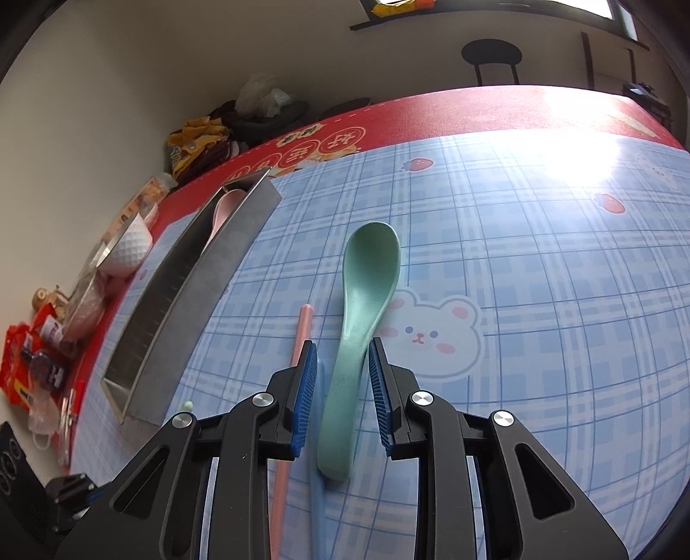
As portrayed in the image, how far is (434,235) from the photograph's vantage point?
169mm

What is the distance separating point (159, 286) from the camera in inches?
9.46

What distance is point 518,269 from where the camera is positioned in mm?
129

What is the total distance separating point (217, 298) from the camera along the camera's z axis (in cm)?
22.2

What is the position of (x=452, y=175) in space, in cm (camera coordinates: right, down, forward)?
(9.5, -9.4, 19.8)

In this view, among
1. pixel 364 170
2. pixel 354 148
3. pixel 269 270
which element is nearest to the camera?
pixel 269 270

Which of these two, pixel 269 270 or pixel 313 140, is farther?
pixel 313 140

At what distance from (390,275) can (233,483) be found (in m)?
0.129

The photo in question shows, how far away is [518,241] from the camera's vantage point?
0.455 feet

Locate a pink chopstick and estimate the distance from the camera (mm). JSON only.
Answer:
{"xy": [302, 327], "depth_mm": 164}

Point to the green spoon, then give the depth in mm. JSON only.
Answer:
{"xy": [366, 280], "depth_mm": 155}

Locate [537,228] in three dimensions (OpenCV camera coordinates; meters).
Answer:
(0.129, -0.038, 0.137)

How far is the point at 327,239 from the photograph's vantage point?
0.212 m

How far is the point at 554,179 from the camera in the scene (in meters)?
0.151

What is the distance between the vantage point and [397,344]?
0.136 metres

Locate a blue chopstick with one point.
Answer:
(316,517)

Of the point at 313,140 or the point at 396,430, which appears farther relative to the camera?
the point at 313,140

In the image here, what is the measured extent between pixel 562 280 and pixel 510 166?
0.120 m

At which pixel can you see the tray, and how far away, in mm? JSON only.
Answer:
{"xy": [180, 310], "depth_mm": 185}

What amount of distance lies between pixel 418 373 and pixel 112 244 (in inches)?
25.64

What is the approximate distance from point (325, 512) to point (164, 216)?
2.199 feet
